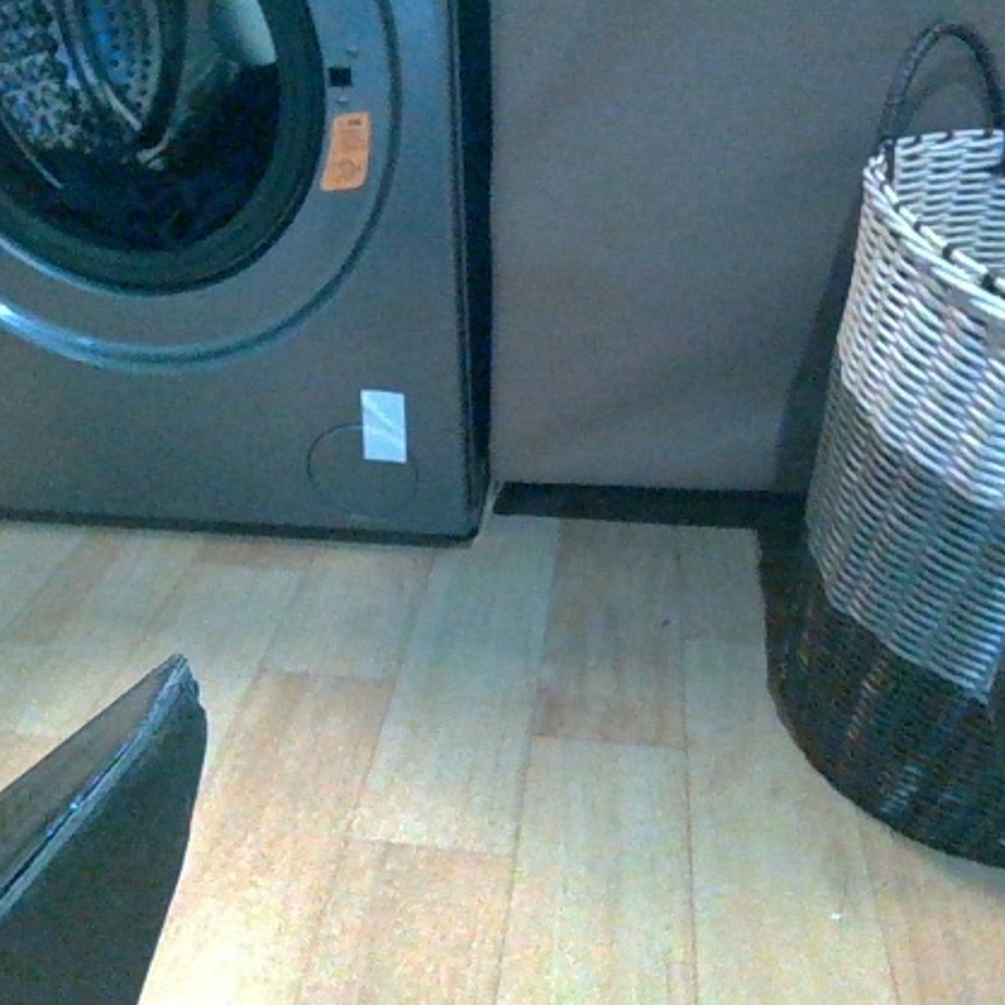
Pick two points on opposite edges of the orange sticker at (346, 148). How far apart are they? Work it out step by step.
Real size ≈ 6.0 cm
Edges: (346, 114), (346, 188)
Size in pixels = 188 − 114 = 74 px
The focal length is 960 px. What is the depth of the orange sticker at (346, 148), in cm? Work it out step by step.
Depth = focal length × real size ÷ size in pixels = 960 × 6.0 ÷ 74 = 77.8 cm
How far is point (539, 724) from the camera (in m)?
0.802
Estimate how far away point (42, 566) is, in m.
0.975
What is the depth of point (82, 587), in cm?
94.6
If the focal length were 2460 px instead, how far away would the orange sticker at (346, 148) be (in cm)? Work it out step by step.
Depth = focal length × real size ÷ size in pixels = 2460 × 6.0 ÷ 74 = 199.5 cm
